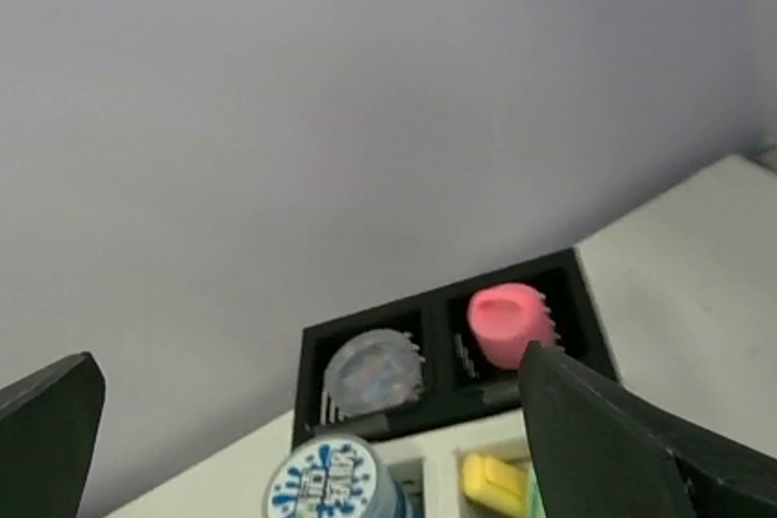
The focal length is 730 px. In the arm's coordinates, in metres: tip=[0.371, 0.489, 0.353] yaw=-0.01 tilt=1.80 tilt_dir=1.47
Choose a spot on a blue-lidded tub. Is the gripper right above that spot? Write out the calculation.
Blue-lidded tub: at (341, 517)
Where the gripper would land: below the picture
Gap right in the picture ~ -0.062 m
Gap up in the picture ~ 0.090 m
Picture right, in the arm's axes = (cos(yaw), sin(yaw)) = (cos(-0.01), sin(-0.01)) = (1.000, -0.010)
Picture up, in the arm's axes = (-sin(yaw), cos(yaw)) = (0.010, 1.000)
Move = gap right * picture right + gap up * picture up = -0.062 * (1.000, -0.010) + 0.090 * (0.010, 1.000) = (-0.061, 0.091) m
Goal = tip + move = (0.371, 0.489) + (-0.061, 0.091) = (0.310, 0.580) m
Distance to move = sqrt((-0.061)**2 + 0.091**2) = 0.110 m
Lined up (within 0.02 m)? 0.110 >= 0.02, so no
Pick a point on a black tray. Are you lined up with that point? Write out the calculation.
Black tray: at (465, 387)
Where the gripper would land: below the picture
Gap right in the picture ~ -0.001 m
Gap up in the picture ~ 0.173 m
Picture right, in the arm's axes = (cos(yaw), sin(yaw)) = (cos(-0.01), sin(-0.01)) = (1.000, -0.010)
Picture up, in the arm's axes = (-sin(yaw), cos(yaw)) = (0.010, 1.000)
Move = gap right * picture right + gap up * picture up = -0.001 * (1.000, -0.010) + 0.173 * (0.010, 1.000) = (0.001, 0.173) m
Goal = tip + move = (0.371, 0.489) + (0.001, 0.173) = (0.372, 0.662) m
Distance to move = sqrt(0.001**2 + 0.173**2) = 0.173 m
Lined up (within 0.02 m)? 0.173 >= 0.02, so no
